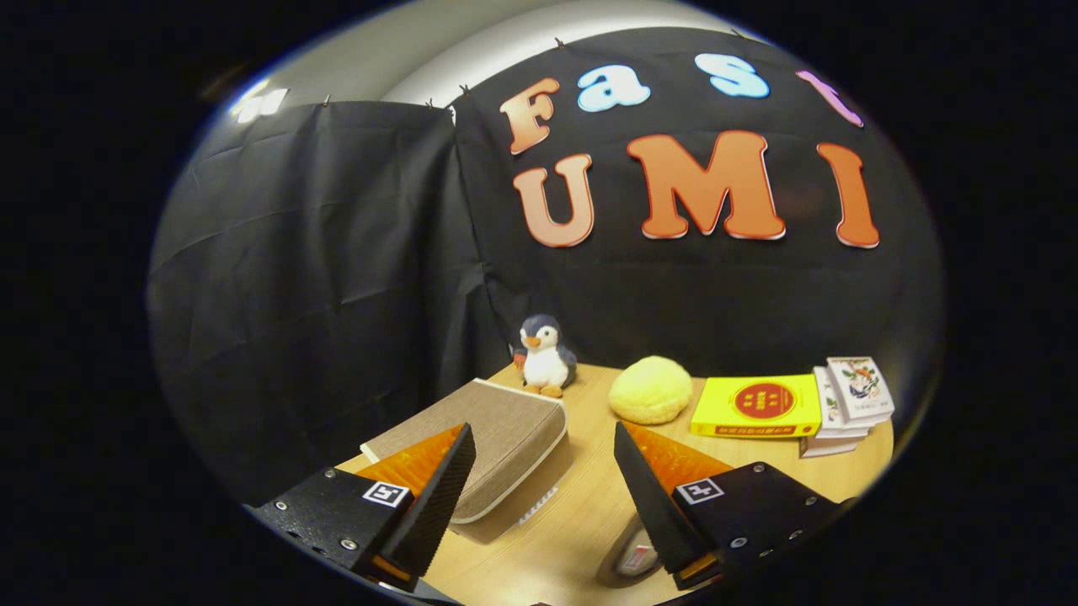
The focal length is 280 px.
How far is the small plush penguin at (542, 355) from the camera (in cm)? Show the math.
Physical span ≈ 12.4 cm
Opposite edges: (524, 357), (572, 353)
Apparent span = √((572 − 524)² + (357 − 353)²) = 48 px
Depth = focal length × physical span ÷ apparent span = 280 × 12.4 ÷ 48 = 72.3 cm
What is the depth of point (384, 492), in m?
0.060
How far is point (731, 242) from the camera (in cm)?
52.8
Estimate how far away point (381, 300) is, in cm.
83.6
